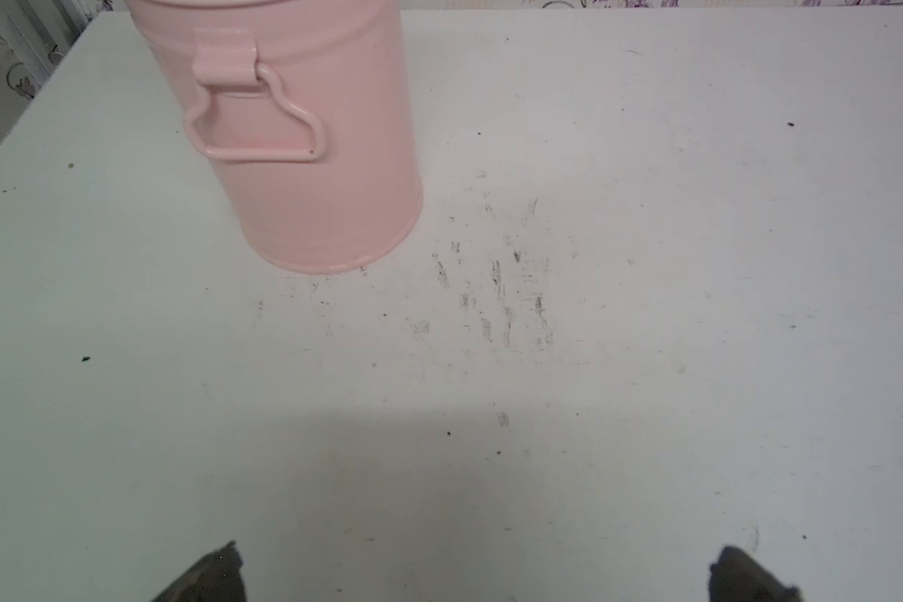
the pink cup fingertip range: 14cm
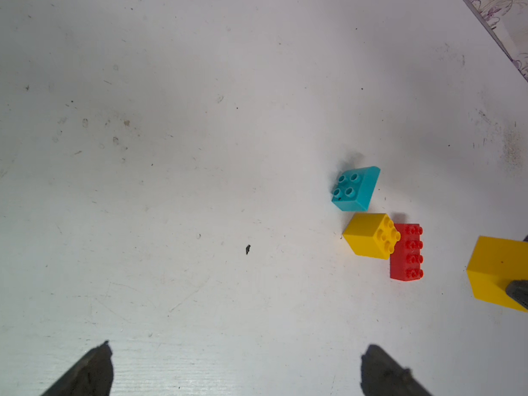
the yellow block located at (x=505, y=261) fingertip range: 20cm
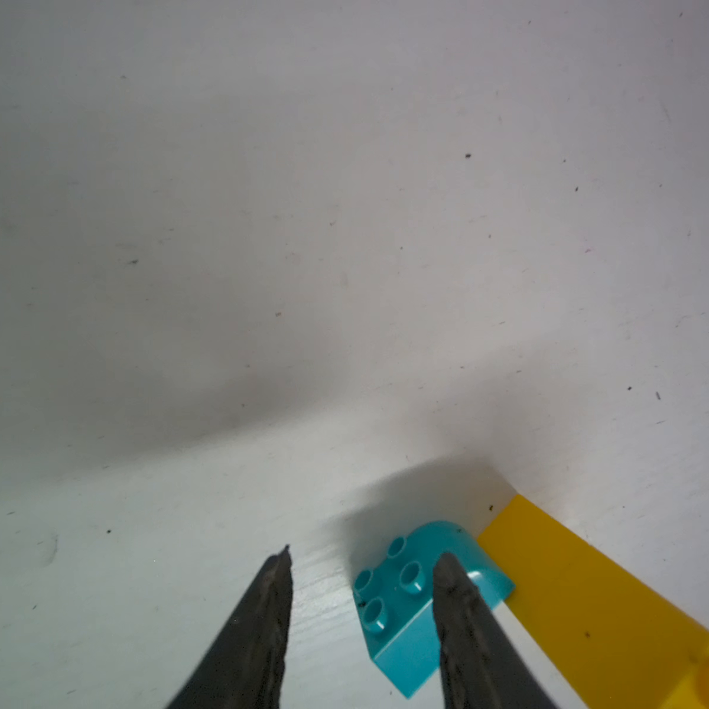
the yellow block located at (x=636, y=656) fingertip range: 7cm
